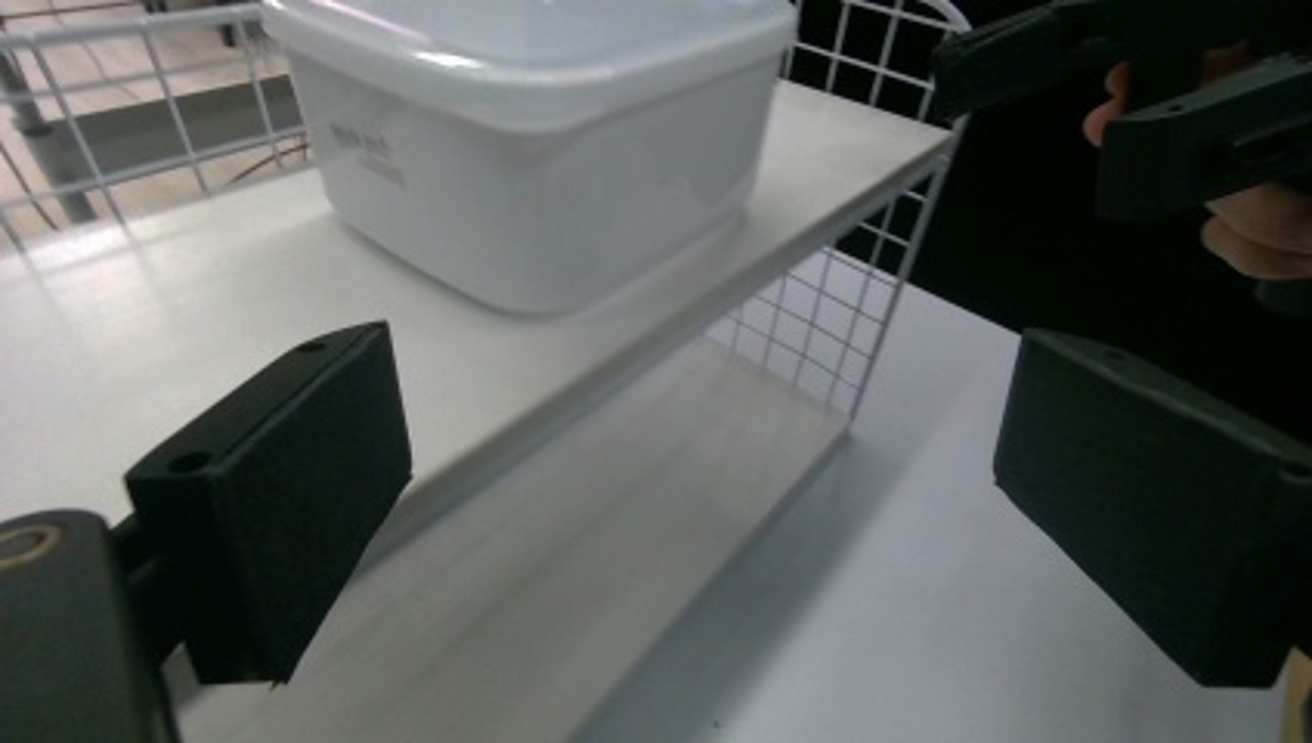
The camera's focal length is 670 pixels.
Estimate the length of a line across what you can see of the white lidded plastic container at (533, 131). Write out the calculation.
Actual size ≈ 13.6 cm
Edge pixels: (317, 156), (759, 156)
Apparent size = 759 - 317 = 442 px
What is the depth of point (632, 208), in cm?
17.7
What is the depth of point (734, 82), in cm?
18.7
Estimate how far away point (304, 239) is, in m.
0.203
